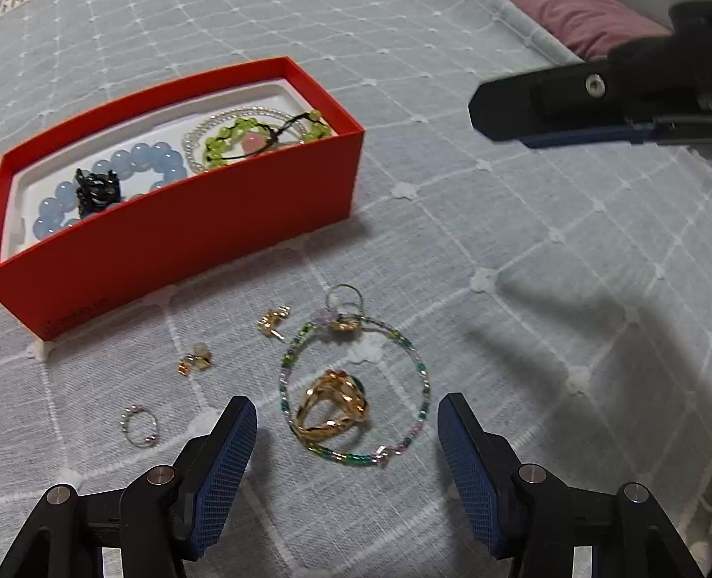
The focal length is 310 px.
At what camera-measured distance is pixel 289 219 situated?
0.572 feet

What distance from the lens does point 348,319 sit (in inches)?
6.43

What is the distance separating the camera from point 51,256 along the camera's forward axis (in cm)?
10.7

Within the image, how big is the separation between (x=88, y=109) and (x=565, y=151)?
0.441 m

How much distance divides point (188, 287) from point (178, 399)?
5.6cm

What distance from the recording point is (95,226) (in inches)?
4.42

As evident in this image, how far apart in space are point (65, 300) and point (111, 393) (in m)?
0.048

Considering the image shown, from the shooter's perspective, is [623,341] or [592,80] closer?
[592,80]

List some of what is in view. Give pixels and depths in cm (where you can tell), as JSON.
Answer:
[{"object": "black clip", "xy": [95, 194], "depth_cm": 12.8}, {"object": "blue bead bracelet", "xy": [149, 160]}, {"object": "green bead bracelet", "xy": [230, 139]}, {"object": "thin multicoloured bead bracelet", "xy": [420, 369]}, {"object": "gold ring", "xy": [338, 404]}, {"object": "red box", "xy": [189, 223], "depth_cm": 14.1}]

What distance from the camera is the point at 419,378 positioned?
150 mm

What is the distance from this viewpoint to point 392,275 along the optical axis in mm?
179

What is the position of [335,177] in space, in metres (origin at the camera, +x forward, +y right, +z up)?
(0.167, -0.009, 0.053)

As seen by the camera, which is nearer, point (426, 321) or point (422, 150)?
point (426, 321)

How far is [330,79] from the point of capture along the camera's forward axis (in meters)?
0.298

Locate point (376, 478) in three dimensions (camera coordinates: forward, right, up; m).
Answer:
(0.125, 0.008, -0.071)

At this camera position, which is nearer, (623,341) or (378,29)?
(623,341)

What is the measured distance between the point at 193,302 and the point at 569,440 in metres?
0.185

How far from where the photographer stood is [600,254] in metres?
0.203
